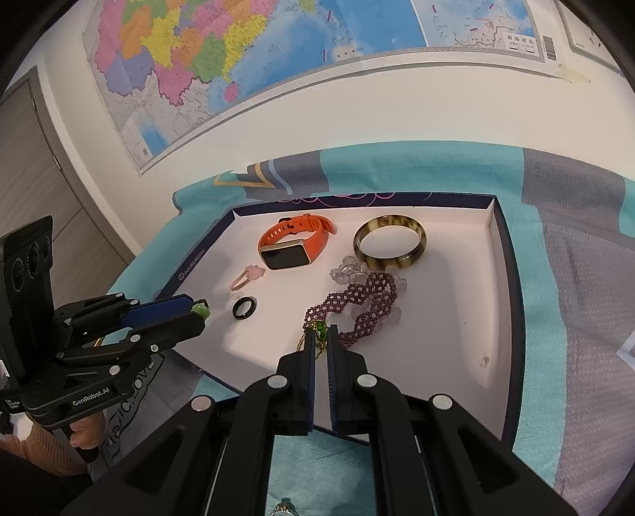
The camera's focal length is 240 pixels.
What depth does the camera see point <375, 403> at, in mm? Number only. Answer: 68
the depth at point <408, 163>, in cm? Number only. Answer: 24.5
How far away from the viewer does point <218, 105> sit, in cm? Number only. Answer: 29.9
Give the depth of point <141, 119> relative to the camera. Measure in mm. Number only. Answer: 373
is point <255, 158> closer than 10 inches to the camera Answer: no
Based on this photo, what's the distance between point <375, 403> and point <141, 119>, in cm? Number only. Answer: 67.6
